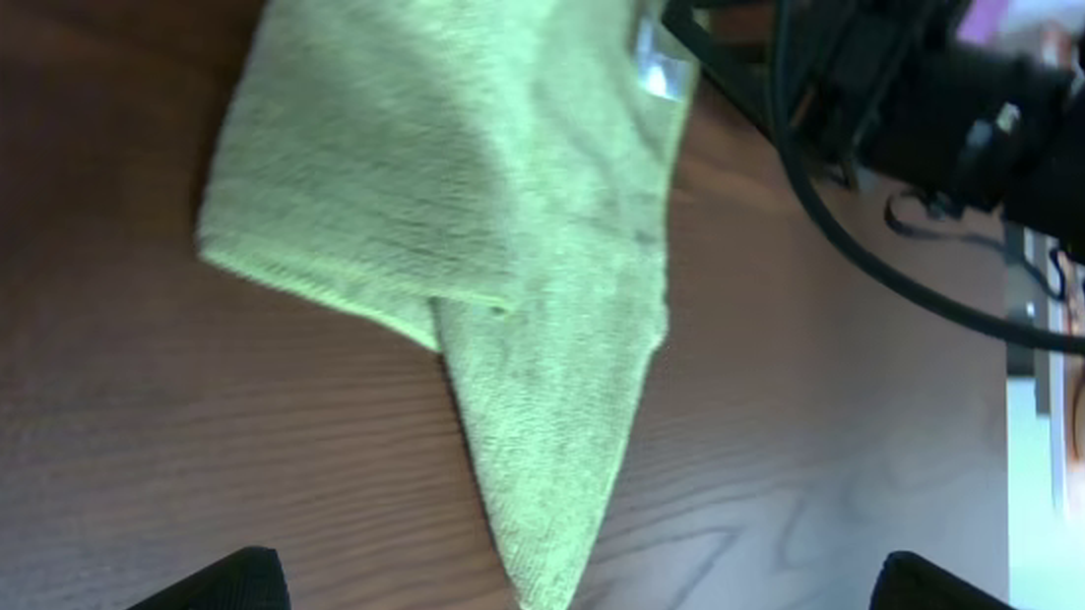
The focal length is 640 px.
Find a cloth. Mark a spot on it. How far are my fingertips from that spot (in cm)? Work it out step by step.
Where the fingertips would meet: pixel (565, 581), depth ~ 9.5 cm
Cloth: pixel (438, 193), depth ~ 20.3 cm
Forward = object depth - fingertip depth = 20.3 - 9.5 = 10.8 cm
Right of the fingertips ~ -4.2 cm
Down from the fingertips ~ -8.5 cm
Straight-line distance = sqrt(forward**2 + right**2 + down**2) = sqrt(10.8**2 + (-4.2)**2 + (-8.5)**2) = 14.4 cm
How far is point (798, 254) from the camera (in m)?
0.421
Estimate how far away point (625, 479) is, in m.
0.302
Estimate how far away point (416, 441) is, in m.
0.224
